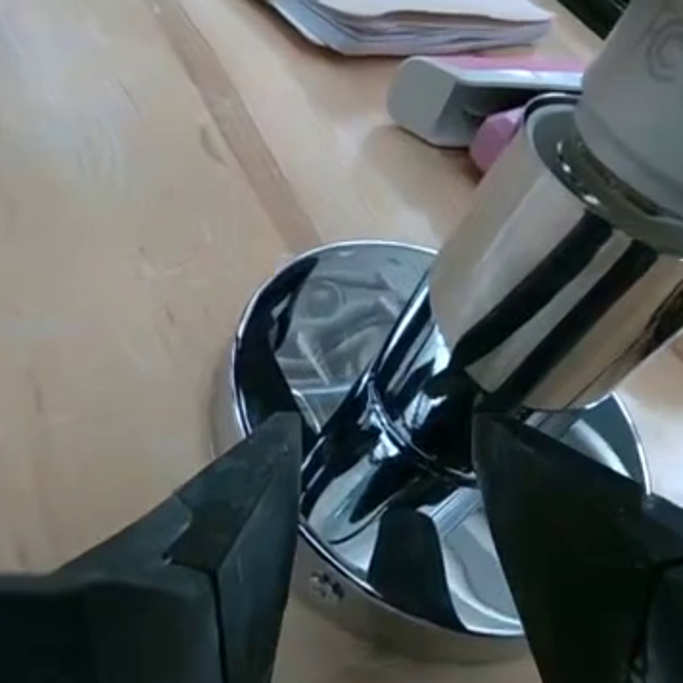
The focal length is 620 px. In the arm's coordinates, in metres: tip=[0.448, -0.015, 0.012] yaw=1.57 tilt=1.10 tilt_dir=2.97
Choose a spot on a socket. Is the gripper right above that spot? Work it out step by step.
Socket: pixel (300, 365)
Where the gripper would land: (375, 486)
Gap right in the image ≈ -0.016 m
Gap up in the image ≈ 0.029 m
Image right, in the arm's axes = (cos(yaw), sin(yaw)) = (cos(1.57), sin(1.57)) = (0.001, 1.000)
Image up, in the arm's axes = (-sin(yaw), cos(yaw)) = (-1.000, 0.001)
Move = gap right × image right + gap up × image up = -0.016 × (0.001, 1.000) + 0.029 × (-1.000, 0.001) = (-0.029, -0.016) m
Goal = tip + move = (0.448, -0.015) + (-0.029, -0.016) = (0.419, -0.031) m
Distance to move = √((-0.029)² + (-0.016)²) = 0.033 m
Lined up (within 0.02 m)? 0.033 ≥ 0.02, so no
